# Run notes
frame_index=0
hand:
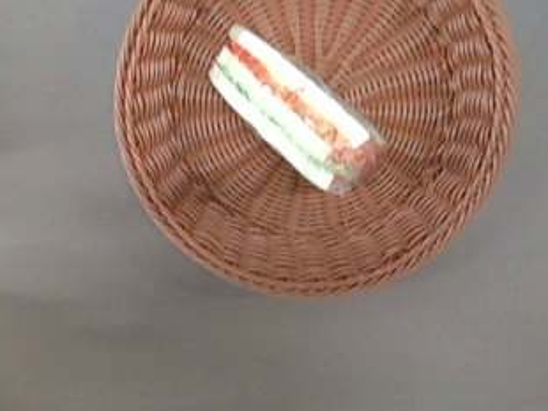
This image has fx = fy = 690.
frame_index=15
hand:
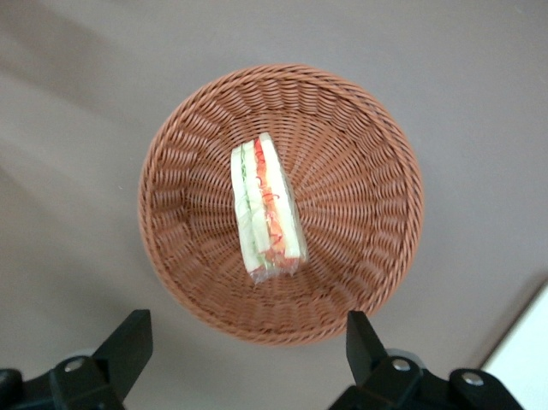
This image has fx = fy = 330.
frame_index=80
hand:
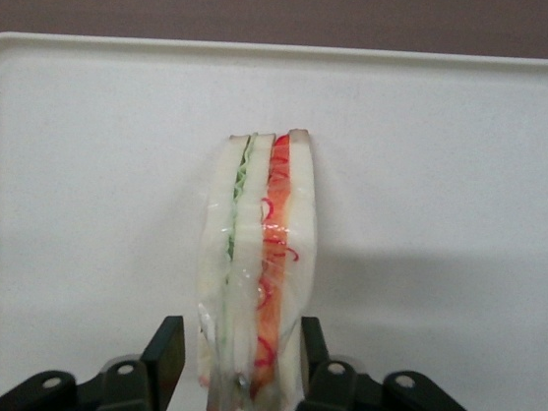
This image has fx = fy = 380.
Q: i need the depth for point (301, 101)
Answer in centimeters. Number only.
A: 22.1
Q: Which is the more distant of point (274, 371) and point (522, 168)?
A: point (522, 168)
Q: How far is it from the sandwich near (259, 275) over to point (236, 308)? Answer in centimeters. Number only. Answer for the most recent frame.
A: 1.6
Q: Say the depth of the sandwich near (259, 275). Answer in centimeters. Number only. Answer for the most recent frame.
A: 15.0
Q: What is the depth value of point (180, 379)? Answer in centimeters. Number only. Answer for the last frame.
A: 22.9
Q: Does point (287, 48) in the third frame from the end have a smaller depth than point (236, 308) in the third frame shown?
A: No
